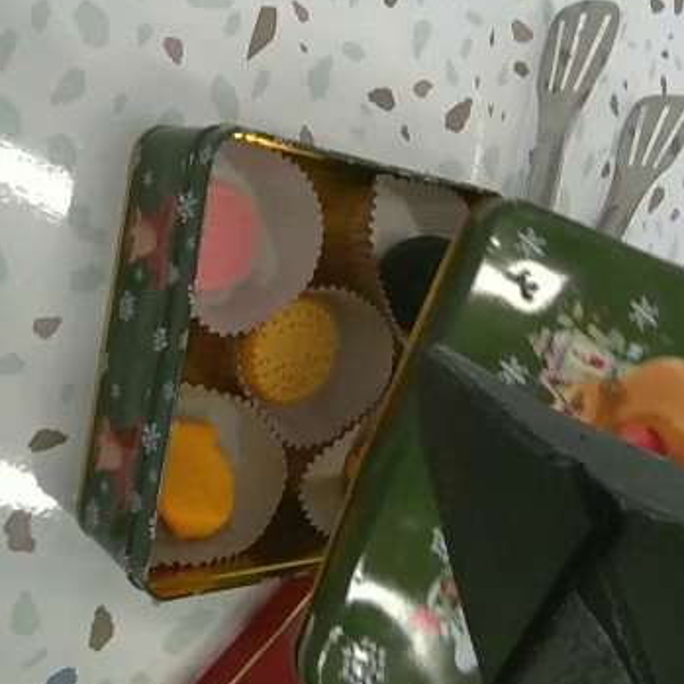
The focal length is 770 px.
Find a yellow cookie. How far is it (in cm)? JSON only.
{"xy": [200, 487], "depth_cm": 30.7}
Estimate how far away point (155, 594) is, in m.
0.262
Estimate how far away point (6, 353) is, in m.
0.280
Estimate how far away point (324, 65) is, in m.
0.351
